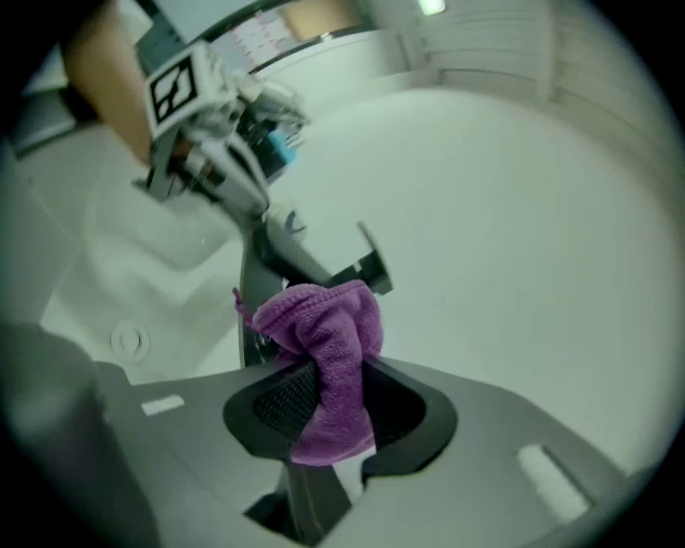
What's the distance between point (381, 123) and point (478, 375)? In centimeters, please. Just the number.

101.9

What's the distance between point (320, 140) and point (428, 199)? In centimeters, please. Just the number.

90.4

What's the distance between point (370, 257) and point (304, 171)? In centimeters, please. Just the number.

63.4

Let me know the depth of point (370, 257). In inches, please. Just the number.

7.1

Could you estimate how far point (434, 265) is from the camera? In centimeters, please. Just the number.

22.3

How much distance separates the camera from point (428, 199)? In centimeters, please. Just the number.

28.7

